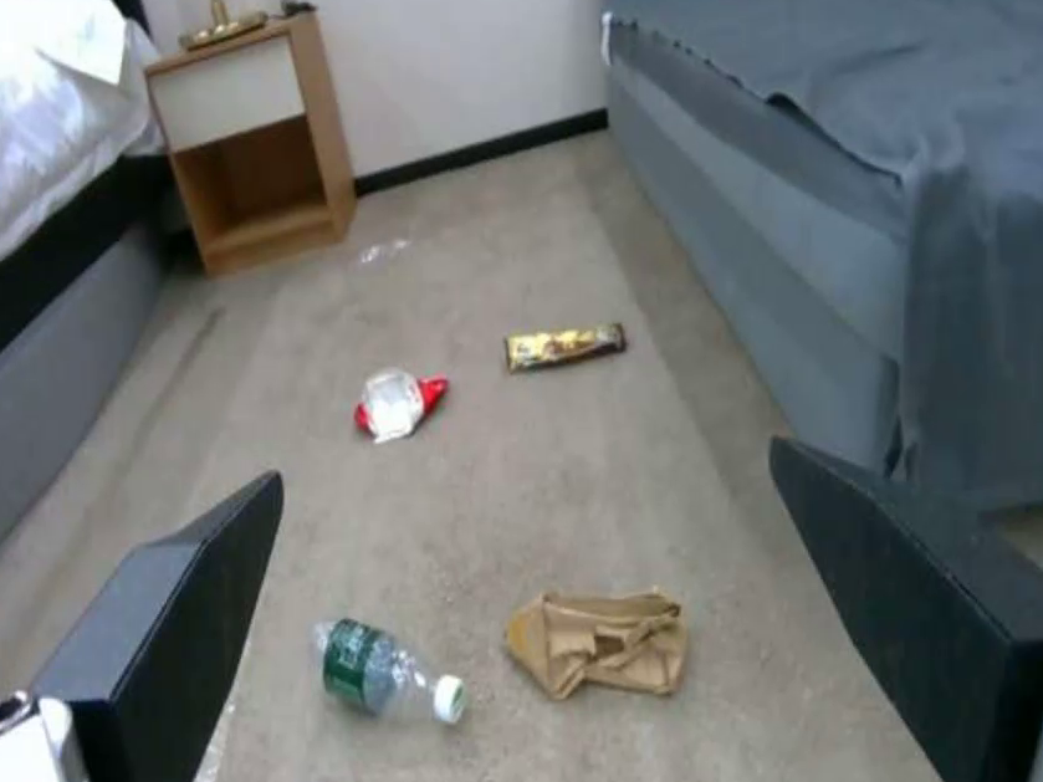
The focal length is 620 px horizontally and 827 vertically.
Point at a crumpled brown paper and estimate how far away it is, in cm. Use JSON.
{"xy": [598, 639], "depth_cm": 59.9}
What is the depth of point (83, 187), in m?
1.312
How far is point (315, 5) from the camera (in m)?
1.750
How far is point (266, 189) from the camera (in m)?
1.915
